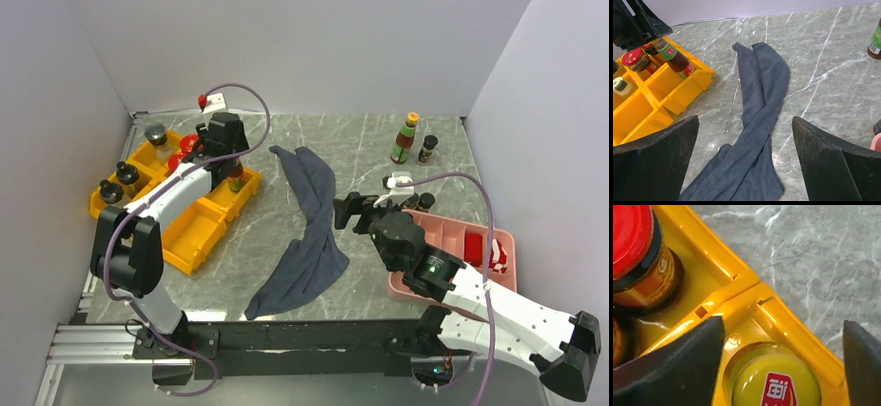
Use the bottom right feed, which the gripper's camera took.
Depth check: which is nearer the camera, the yellow tray @ (736, 276) or pixel (821, 209)?
(1) the yellow tray @ (736, 276) (2) pixel (821, 209)
Answer: (1) the yellow tray @ (736, 276)
Which one is closer to the lens, pixel (825, 246) or the yellow-capped sauce bottle @ (776, 396), in this image?
(1) pixel (825, 246) (2) the yellow-capped sauce bottle @ (776, 396)
Answer: (2) the yellow-capped sauce bottle @ (776, 396)
Camera-to-pixel (713, 276) range?
(1) 31.4 centimeters (2) 21.5 centimeters
Answer: (1) 31.4 centimeters
For this image, is pixel (745, 268) less than 23 centimeters away from the camera?
(1) Yes (2) No
Answer: (2) No
I'd like the distance from the camera to pixel (808, 316).
(1) 32.1 centimeters (2) 53.4 centimeters (3) 19.3 centimeters
Answer: (1) 32.1 centimeters
Estimate how far from the lens pixel (738, 338) is.
(1) 6.7 centimeters (2) 14.6 centimeters (3) 31.5 centimeters (4) 3.1 centimeters
Answer: (3) 31.5 centimeters
What's the distance from my viewpoint to pixel (740, 339)?
(1) 10.8 centimeters (2) 15.5 centimeters (3) 22.1 centimeters (4) 31.5 centimeters
Answer: (4) 31.5 centimeters
